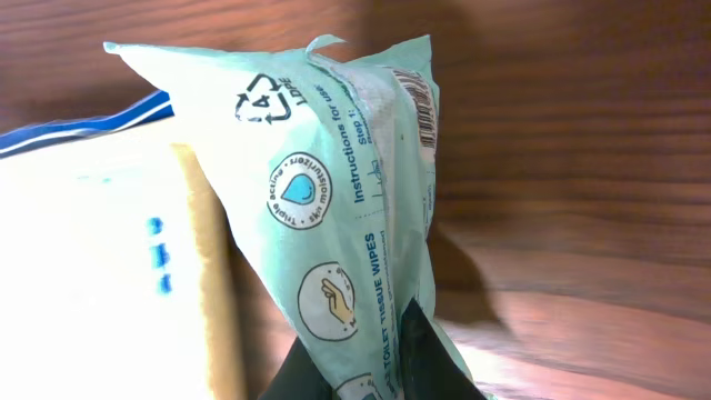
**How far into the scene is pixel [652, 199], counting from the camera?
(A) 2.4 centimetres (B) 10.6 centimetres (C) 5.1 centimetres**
B

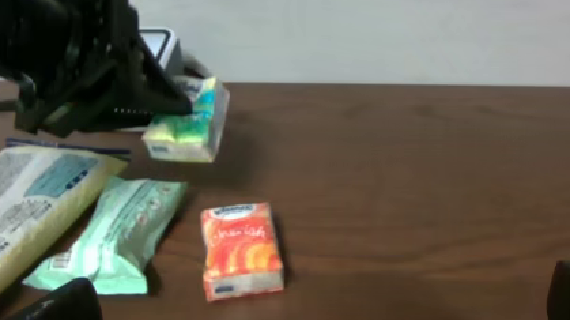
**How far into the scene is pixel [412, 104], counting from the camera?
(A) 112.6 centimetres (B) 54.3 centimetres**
B

